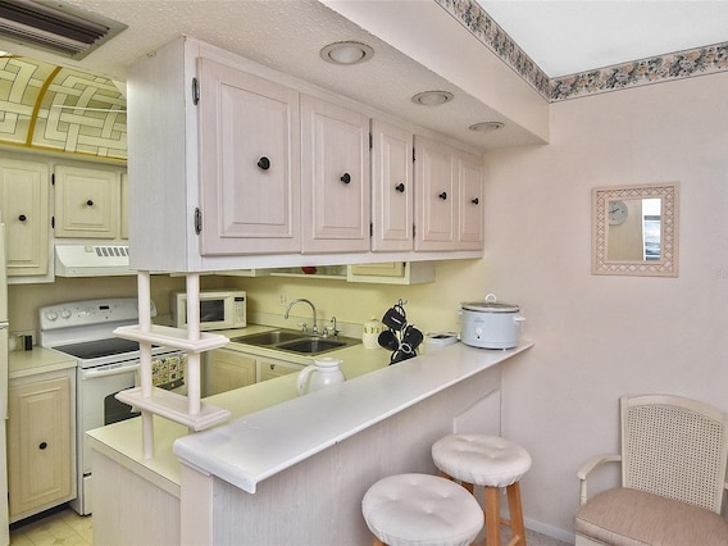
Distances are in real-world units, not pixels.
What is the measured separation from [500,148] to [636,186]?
730mm

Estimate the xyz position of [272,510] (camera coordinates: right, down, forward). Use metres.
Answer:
(-0.28, 0.73, 1.42)

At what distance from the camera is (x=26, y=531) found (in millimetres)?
2666

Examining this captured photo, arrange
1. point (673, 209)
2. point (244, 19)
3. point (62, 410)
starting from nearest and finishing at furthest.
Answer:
point (244, 19), point (673, 209), point (62, 410)

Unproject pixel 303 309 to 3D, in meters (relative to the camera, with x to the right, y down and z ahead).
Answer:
(-0.52, 0.31, 3.93)

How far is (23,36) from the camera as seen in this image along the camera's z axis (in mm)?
1186

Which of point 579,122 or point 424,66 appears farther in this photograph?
point 579,122

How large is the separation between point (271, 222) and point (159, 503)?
37.1 inches

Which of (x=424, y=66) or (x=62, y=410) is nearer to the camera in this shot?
(x=424, y=66)

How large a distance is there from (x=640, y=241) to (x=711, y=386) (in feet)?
2.39

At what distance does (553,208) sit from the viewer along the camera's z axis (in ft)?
8.42

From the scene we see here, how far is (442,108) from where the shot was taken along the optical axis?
1.90 metres

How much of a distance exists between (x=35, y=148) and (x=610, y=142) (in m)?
3.33

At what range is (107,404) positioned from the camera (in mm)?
2899

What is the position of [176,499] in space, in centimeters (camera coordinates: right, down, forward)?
(-56, 68, 139)

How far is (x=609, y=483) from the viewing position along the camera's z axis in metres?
2.41

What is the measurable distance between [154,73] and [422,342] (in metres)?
2.03

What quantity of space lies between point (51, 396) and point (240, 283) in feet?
6.45

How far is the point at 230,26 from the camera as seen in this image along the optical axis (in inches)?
46.9

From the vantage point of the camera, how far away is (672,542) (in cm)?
180

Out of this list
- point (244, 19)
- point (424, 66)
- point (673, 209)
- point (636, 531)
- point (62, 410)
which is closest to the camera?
point (244, 19)

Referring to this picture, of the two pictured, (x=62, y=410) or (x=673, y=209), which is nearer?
(x=673, y=209)

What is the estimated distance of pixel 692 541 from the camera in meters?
1.80
